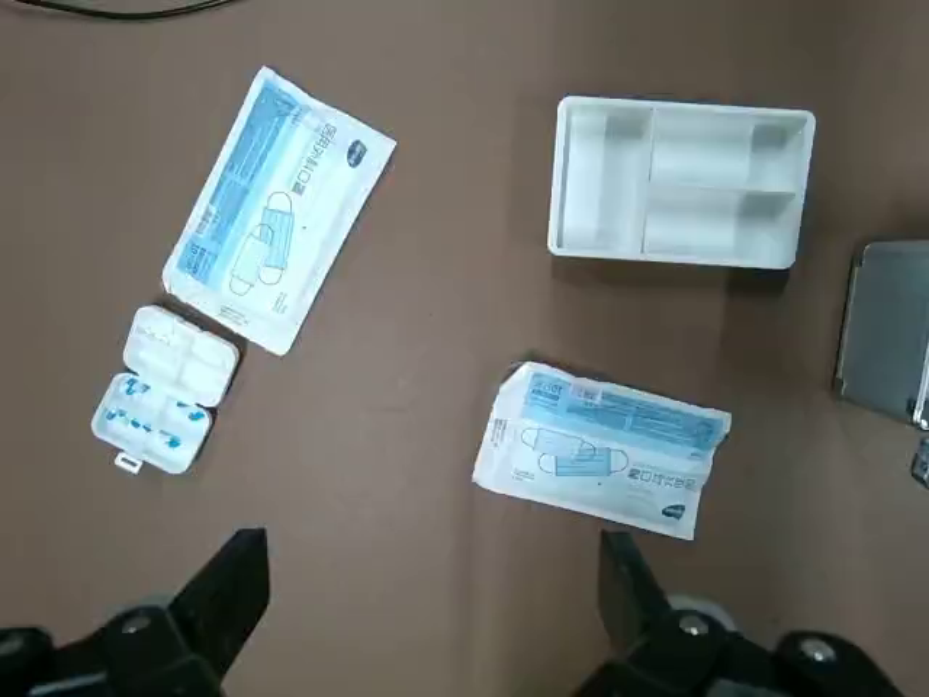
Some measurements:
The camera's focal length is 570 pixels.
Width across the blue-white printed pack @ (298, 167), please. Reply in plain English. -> It's about 14.4 centimeters across.
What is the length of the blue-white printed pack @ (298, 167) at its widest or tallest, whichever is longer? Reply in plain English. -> I'd say 24.0 centimeters.
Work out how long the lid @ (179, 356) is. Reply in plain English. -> around 11.1 centimeters
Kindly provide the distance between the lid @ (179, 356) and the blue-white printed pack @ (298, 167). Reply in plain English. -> My estimate is 22.9 centimeters.
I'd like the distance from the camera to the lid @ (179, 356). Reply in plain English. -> Estimated at 58.0 centimeters.
